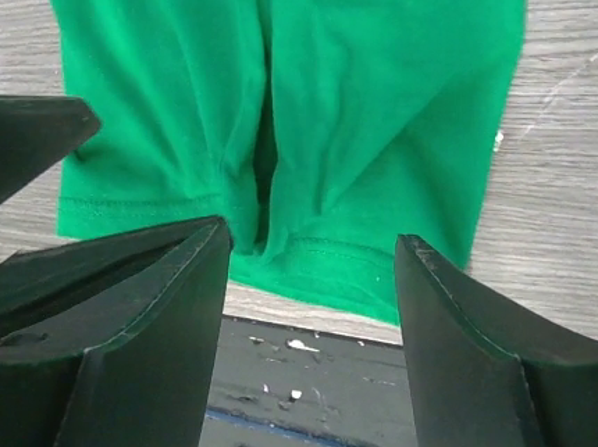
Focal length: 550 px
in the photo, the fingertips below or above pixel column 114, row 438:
above
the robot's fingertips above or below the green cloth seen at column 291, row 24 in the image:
below
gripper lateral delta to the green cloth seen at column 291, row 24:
left 9 millimeters
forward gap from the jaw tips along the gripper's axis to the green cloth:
107 millimeters
